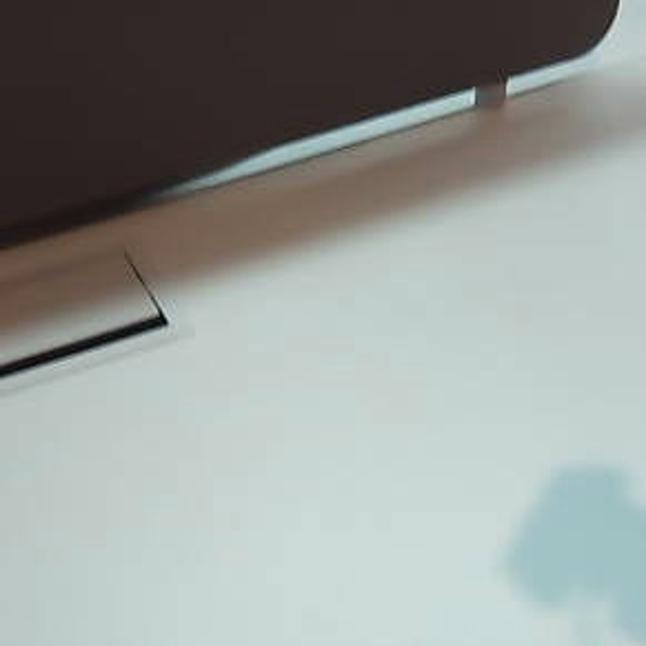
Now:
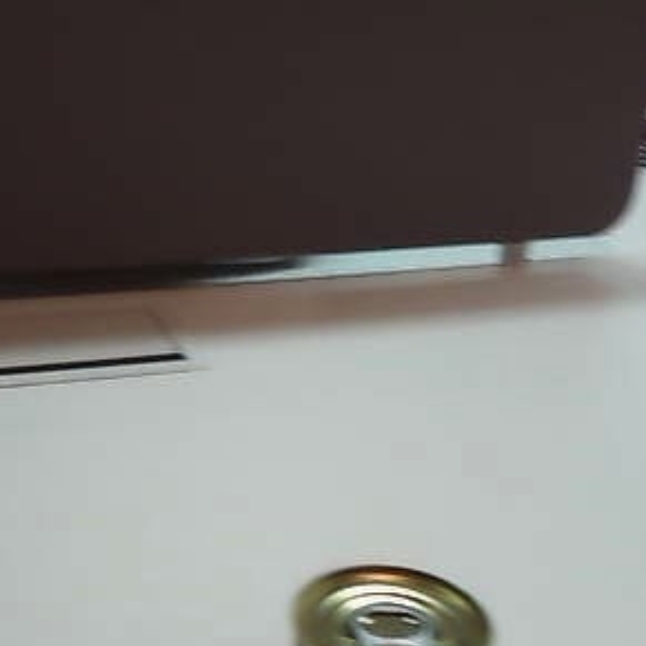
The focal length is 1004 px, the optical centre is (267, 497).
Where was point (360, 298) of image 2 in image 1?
[334, 193]
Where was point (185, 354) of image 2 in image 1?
[166, 316]
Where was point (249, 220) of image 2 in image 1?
[207, 131]
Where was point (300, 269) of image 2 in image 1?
[268, 153]
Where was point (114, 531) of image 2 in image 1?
[134, 580]
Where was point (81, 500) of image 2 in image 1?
[98, 543]
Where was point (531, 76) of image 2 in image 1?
out of view
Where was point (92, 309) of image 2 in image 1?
[65, 260]
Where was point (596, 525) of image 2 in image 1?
[575, 499]
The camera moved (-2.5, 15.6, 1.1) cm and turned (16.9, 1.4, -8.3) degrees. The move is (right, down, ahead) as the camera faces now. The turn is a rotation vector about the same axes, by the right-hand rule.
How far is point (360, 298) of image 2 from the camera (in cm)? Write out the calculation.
In image 1: (334, 193)
Lens distortion: small
Without the rotation = (334, 193) rotated by (-16.9, -1.4, 8.3) degrees = (327, 508)
Shift in y = 508 - 298 = 210 px
Pixels from centre = 508 - 497 = 11 px
Depth = (focal length * move down - pixels from centre * move ahead) / shift = (1004 * 15.6 - 11 * 1.1) / 210 = (15662.4 - 12.1) / 210 = 15650.3 / 210 = 74.5 cm
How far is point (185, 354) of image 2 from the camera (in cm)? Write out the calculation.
In image 1: (166, 316)
Lens distortion: small
Without the rotation = (166, 316) rotated by (-16.9, -1.4, 8.3) degrees = (148, 599)
Shift in y = 599 - 354 = 245 px
Pixels from centre = 599 - 497 = 102 px
Depth = (focal length * move down - pixels from centre * move ahead) / shift = (1004 * 15.6 - 102 * 1.1) / 245 = (15662.4 - 112.2) / 245 = 15550.2 / 245 = 63.5 cm
